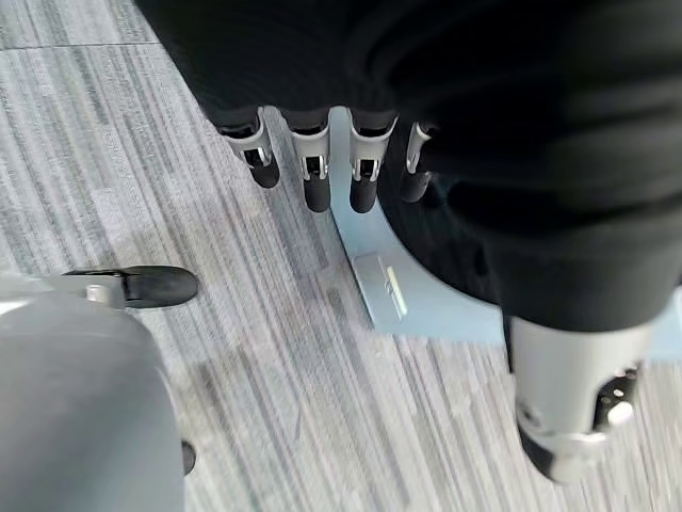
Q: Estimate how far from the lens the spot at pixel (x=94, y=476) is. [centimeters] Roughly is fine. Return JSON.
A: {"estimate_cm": 15}
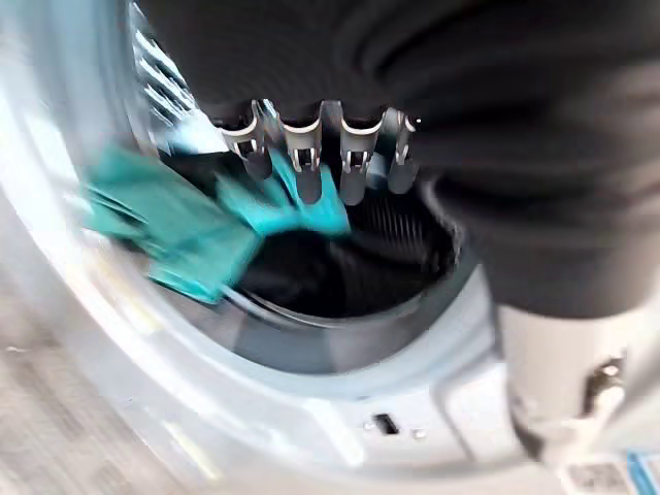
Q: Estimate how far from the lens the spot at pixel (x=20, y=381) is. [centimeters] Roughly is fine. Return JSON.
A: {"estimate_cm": 37}
